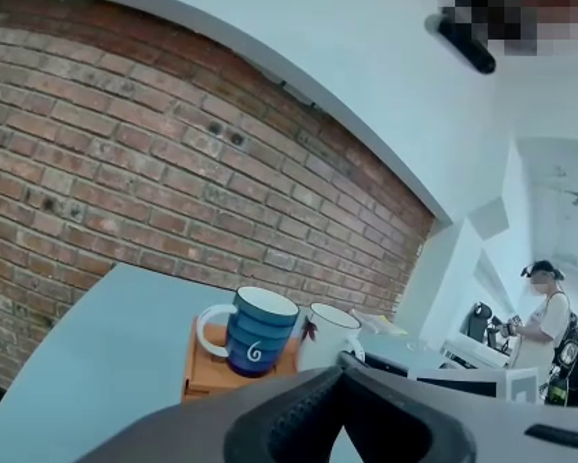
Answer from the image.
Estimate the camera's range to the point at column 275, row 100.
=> 0.629 m
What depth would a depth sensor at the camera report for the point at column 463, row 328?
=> 1.525 m
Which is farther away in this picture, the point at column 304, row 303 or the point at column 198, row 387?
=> the point at column 304, row 303
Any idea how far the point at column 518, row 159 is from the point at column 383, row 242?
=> 1.132 m
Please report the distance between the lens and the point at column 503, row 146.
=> 0.756 m
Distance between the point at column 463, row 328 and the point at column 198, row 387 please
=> 2.509 m
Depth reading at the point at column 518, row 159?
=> 0.807 m
